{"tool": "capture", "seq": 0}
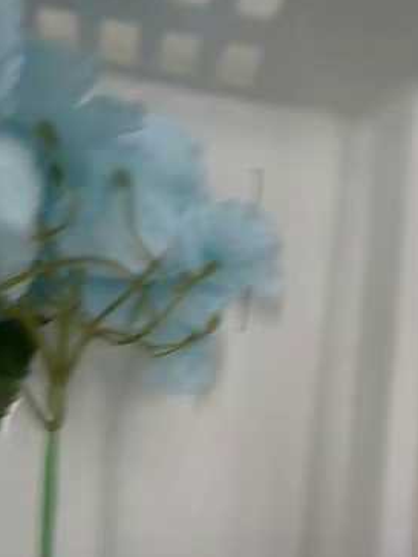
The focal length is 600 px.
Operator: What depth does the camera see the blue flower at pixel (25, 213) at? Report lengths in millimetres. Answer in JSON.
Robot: {"value_mm": 163}
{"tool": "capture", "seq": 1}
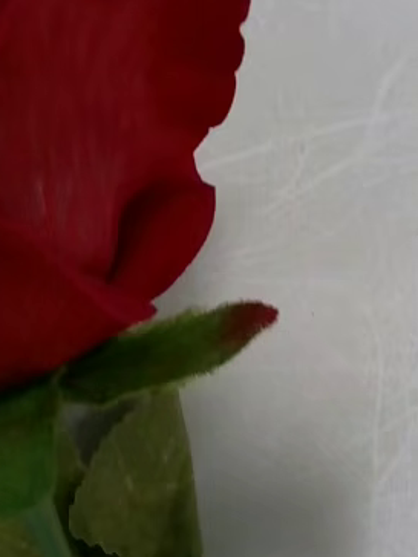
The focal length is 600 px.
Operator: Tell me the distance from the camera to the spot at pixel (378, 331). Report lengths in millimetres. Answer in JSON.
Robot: {"value_mm": 123}
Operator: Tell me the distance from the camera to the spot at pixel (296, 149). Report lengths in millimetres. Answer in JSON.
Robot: {"value_mm": 119}
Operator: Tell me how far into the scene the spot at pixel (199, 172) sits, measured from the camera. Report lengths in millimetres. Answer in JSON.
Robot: {"value_mm": 116}
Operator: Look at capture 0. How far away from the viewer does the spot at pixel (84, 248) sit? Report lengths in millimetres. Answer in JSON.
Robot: {"value_mm": 212}
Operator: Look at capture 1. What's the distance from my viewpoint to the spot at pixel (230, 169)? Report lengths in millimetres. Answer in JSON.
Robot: {"value_mm": 117}
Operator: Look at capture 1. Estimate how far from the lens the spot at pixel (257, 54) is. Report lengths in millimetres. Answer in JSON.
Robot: {"value_mm": 117}
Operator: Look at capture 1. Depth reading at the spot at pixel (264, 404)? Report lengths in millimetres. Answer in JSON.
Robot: {"value_mm": 120}
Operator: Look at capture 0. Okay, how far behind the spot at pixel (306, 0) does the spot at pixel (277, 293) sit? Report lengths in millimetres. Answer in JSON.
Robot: {"value_mm": 35}
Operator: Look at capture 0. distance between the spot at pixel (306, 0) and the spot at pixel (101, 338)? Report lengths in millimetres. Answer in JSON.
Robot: {"value_mm": 147}
